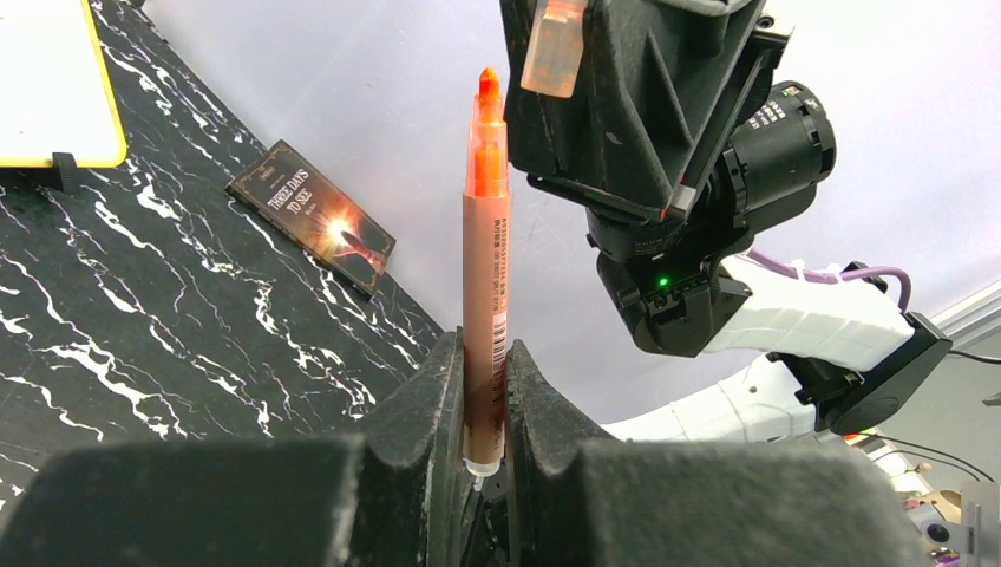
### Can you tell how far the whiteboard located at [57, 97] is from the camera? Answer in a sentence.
It's about 0.389 m away.

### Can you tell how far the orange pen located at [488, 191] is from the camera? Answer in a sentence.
It's about 0.108 m away.

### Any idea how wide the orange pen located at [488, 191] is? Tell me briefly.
Approximately 0.010 m.

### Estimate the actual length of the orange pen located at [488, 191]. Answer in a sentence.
That's around 0.095 m.

